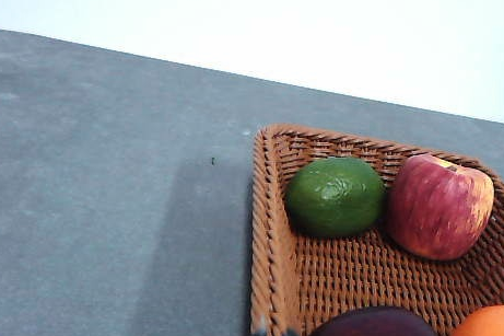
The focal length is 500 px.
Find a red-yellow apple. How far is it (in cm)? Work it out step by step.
Pixel: (441, 200)
Opposite edges: (389, 194), (485, 224)
Apparent span = sqrt((485 - 389)**2 + (224 - 194)**2) = 101 px
Physical span ~ 6.8 cm
Distance = focal length * physical span / apparent span = 500 * 6.8 / 101 = 33.7 cm
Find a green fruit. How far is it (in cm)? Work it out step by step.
Pixel: (336, 194)
Opposite edges: (285, 197), (383, 197)
Apparent span = 383 - 285 = 98 px
Physical span ~ 7.1 cm
Distance = focal length * physical span / apparent span = 500 * 7.1 / 98 = 36.2 cm
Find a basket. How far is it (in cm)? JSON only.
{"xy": [309, 279], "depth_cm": 32.4}
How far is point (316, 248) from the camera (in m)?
0.354
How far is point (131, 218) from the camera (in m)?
0.363
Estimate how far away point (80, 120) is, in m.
0.481
